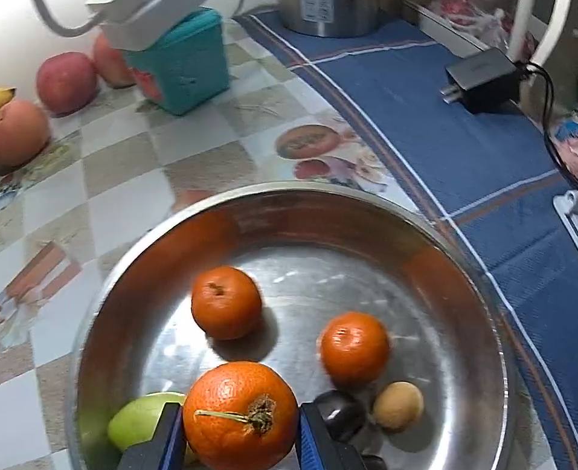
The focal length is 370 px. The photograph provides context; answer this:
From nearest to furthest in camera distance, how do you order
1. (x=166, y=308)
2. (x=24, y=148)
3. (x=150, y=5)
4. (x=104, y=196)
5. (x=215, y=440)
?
(x=215, y=440)
(x=166, y=308)
(x=150, y=5)
(x=104, y=196)
(x=24, y=148)

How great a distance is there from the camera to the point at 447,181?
0.27 m

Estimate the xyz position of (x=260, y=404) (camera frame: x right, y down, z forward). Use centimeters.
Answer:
(-0.7, 4.7, 9.6)

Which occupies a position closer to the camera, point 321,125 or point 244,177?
point 244,177

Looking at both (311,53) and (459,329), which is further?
(311,53)

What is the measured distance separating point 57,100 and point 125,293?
282 millimetres

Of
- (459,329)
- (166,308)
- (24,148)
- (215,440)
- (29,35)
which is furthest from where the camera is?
(29,35)

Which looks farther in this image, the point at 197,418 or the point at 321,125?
the point at 321,125

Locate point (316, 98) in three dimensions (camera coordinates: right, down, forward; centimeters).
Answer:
(2.8, -12.7, 32.7)

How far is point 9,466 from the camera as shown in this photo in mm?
155

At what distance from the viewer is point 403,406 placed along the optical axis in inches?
6.23

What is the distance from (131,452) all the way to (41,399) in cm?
16.6

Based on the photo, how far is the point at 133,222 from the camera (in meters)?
0.26

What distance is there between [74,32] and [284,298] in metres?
0.24

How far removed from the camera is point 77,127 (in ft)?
1.12

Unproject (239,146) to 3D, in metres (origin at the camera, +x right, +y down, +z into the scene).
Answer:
(-0.038, -0.073, 0.294)

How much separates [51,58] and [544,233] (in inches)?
20.15

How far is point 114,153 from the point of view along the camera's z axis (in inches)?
11.96

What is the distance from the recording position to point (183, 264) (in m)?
0.22

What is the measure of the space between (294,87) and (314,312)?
229mm

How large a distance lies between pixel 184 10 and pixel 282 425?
1.001ft

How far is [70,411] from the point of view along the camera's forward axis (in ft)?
0.49

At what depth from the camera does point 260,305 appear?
0.19m
